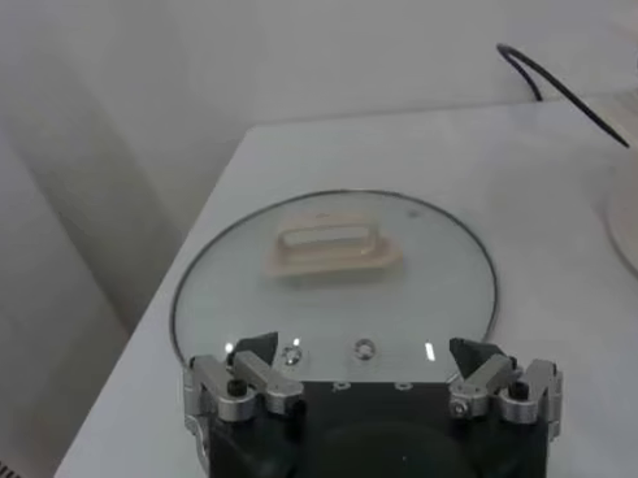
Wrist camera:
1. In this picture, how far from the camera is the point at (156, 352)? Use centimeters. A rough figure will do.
35 centimeters.
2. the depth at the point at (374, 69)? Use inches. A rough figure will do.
25 inches.
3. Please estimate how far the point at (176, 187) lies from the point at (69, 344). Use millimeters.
302 millimeters.
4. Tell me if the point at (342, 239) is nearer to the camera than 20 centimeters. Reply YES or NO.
NO.
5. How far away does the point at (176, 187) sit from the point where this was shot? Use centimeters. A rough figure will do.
77 centimeters.
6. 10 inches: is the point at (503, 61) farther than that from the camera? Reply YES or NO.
YES.
